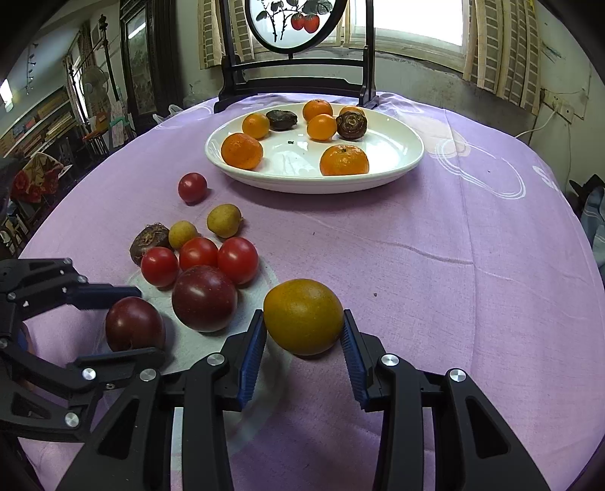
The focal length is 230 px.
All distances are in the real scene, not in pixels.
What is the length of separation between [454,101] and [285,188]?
101.6 cm

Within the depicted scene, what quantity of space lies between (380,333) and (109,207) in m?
0.343

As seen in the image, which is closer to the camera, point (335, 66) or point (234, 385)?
point (234, 385)

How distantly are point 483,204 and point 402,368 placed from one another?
0.220 m

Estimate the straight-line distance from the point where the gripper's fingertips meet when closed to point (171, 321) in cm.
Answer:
9.1

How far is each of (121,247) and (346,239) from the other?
0.216 meters

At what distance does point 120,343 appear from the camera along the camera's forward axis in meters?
0.093

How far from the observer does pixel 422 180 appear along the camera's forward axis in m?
0.220

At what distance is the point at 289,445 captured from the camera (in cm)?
8.8

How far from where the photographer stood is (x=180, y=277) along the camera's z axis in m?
0.120

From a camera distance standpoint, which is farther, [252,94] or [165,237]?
[252,94]

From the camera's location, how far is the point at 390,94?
43.3 cm

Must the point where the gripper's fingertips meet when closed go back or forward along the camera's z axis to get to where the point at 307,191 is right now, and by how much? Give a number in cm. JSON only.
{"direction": "forward", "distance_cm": 5.0}

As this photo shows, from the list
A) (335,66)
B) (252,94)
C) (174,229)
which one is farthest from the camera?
(335,66)

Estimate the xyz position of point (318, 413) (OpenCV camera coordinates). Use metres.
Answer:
(0.008, 0.079, 0.100)

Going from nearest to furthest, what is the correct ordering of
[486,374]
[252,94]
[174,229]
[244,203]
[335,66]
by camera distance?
[486,374], [174,229], [244,203], [252,94], [335,66]

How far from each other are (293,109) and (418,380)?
0.383 metres

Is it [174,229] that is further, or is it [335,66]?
[335,66]

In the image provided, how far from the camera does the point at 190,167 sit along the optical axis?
0.263 metres

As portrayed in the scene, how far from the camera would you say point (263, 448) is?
87mm

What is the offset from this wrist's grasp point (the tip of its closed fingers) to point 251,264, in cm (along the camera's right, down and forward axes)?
(-3.3, -3.2, 1.2)

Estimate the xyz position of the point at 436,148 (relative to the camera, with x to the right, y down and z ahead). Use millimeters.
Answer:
(187, -153, 265)

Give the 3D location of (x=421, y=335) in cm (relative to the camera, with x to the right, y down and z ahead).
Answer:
(7.0, 4.7, 12.2)

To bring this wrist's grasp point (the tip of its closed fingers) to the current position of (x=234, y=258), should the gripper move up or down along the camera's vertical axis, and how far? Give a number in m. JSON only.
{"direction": "up", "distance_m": 0.036}

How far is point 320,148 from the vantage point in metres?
0.260

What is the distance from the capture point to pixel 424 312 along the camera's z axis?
5.18 inches

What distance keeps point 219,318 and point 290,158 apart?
0.196 metres
